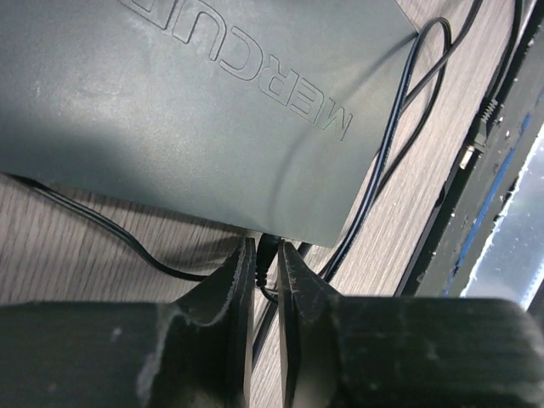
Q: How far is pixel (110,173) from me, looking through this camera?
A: That's 8.4 cm.
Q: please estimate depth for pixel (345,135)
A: Roughly 13.4 cm.
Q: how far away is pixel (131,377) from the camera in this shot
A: Close to 2.9 cm.
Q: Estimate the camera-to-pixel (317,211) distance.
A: About 13.9 cm.
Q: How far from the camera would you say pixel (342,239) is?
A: 19.1 cm from the camera.
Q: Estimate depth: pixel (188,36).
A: 8.5 cm.
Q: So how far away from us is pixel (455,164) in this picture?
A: Approximately 26.0 cm.
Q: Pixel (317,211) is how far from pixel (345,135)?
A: About 3.3 cm, straight-line.
